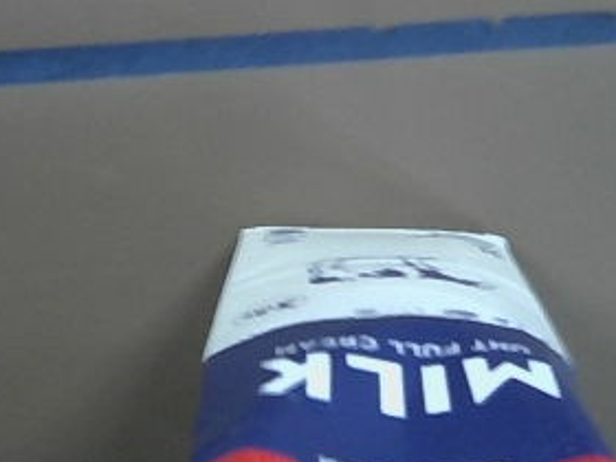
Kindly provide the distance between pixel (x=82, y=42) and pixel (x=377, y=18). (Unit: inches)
3.3 in
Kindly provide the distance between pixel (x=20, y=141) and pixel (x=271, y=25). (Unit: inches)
3.1 in
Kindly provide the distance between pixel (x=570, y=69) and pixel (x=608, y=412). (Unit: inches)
4.0 in
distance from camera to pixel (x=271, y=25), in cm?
28.3 cm
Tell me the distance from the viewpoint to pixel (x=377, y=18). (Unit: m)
0.283 m
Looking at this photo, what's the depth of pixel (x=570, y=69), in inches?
11.3 in
